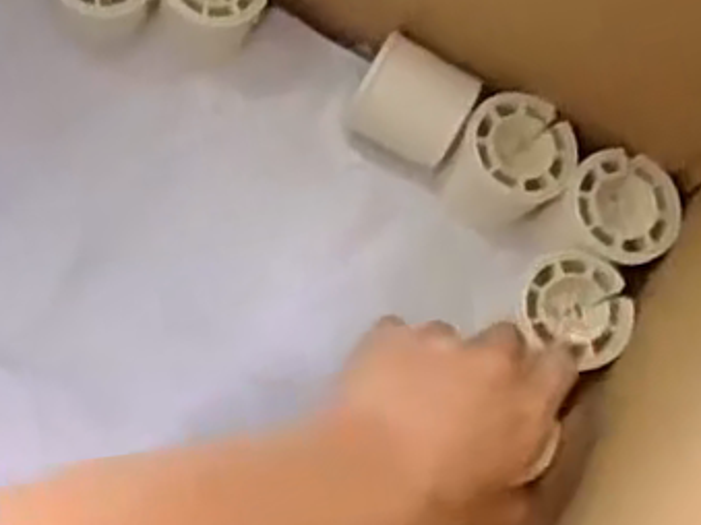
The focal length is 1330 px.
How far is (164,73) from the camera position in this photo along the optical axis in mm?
695

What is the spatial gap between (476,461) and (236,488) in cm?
14.2

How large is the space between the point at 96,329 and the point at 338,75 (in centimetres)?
18.3

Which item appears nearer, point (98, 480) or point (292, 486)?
point (98, 480)

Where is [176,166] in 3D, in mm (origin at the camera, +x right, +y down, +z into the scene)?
(-91, -50, 688)

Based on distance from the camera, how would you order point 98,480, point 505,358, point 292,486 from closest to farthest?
point 98,480
point 292,486
point 505,358

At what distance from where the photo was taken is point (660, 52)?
0.65 meters

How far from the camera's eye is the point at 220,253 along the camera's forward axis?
2.219ft

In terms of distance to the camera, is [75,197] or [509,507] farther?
[75,197]

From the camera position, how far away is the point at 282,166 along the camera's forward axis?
687 millimetres

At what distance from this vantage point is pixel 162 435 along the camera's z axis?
0.64 m

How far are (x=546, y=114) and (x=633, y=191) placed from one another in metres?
0.06

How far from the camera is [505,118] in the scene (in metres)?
0.66

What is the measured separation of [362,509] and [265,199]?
0.28m

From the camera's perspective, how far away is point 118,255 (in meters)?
0.68

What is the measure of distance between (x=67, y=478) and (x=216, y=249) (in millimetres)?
365

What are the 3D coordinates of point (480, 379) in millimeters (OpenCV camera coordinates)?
(49, 45, 521)

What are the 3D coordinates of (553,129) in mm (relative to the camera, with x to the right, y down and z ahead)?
(98, -65, 661)

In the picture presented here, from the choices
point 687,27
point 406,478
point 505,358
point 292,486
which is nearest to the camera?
point 292,486

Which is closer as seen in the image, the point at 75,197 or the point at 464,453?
the point at 464,453

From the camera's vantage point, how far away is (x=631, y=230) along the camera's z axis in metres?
0.66

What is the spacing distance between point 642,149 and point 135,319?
0.860ft

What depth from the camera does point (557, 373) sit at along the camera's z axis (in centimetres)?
55.7
